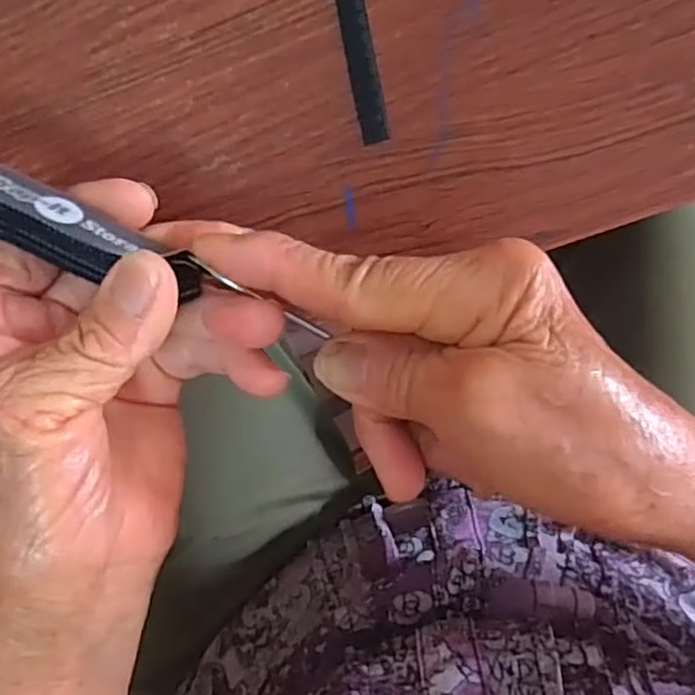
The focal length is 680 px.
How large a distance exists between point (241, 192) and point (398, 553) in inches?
7.34

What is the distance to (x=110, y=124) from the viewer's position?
0.774 feet

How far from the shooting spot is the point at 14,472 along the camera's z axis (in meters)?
0.173

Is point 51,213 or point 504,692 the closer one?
point 51,213

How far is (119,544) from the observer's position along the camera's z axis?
7.68 inches

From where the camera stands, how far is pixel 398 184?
23.6cm

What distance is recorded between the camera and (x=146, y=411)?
0.216m

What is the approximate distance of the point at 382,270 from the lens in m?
0.180

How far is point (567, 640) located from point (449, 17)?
0.223 meters

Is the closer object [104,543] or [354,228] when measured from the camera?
[104,543]

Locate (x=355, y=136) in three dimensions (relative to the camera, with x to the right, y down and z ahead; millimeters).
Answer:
(3, -74, 234)

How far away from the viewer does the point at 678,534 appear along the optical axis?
178 mm

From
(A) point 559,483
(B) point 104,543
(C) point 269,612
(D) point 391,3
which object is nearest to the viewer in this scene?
(A) point 559,483

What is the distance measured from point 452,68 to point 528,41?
0.027 metres

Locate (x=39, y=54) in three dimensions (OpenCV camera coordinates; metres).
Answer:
(-0.107, -0.102, 0.232)

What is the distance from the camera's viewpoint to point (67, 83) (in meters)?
0.234

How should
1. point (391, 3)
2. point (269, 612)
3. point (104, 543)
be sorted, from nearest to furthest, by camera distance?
point (104, 543)
point (391, 3)
point (269, 612)

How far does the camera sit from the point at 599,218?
239 millimetres

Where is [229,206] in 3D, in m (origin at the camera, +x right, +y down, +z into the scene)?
(-0.042, -0.050, 0.238)

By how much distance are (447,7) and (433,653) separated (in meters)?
0.227

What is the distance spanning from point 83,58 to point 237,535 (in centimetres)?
23.3

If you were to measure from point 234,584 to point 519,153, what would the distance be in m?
0.253

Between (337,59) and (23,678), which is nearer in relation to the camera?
(23,678)
